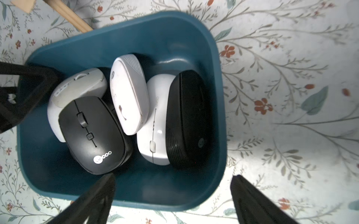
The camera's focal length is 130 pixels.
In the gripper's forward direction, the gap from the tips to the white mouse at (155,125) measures 62 mm.
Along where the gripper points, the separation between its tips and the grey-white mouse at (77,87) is 92 mm.
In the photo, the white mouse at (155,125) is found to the left of the gripper.
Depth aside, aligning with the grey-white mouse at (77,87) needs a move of 123 mm to the left and 40 mm up.
